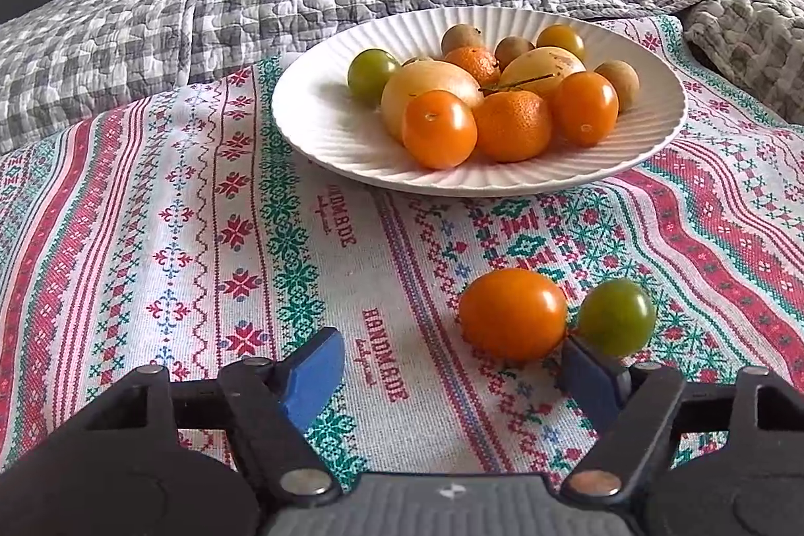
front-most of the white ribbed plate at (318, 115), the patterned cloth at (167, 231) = the patterned cloth
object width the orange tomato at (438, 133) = 1.2 inches
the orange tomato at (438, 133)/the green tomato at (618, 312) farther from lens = the orange tomato
